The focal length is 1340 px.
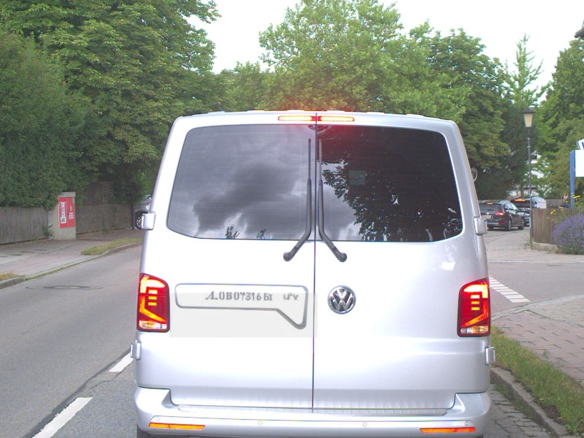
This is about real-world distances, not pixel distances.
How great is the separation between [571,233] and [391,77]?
47.0 m

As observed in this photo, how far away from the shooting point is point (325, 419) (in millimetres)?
6431

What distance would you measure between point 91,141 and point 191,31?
358 inches

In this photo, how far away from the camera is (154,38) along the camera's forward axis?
45878 millimetres

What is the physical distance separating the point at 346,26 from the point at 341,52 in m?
1.93

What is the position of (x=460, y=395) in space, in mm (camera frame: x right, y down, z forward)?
(814, 850, 6466)

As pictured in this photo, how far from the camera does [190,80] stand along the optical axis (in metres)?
47.7

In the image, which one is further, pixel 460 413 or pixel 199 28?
pixel 199 28

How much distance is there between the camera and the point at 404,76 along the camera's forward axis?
78.0m

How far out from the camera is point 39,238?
40.3m

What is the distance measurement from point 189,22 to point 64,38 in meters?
5.69

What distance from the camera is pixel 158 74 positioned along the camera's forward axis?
4627 cm

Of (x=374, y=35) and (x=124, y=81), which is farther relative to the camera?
(x=374, y=35)

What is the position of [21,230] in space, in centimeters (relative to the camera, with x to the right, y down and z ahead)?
(-764, 32, 3782)

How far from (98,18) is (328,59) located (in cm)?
3353

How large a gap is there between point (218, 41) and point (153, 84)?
119 inches

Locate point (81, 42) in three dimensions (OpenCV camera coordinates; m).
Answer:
(-6.89, -5.71, 43.70)

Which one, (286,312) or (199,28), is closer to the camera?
(286,312)

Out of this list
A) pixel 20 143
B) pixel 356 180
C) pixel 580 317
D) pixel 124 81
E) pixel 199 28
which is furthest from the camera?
pixel 199 28

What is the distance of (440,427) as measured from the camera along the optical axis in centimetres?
644

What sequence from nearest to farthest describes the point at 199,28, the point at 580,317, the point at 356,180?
the point at 356,180, the point at 580,317, the point at 199,28

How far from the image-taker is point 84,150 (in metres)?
44.6

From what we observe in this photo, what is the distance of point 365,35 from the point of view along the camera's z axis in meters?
77.3
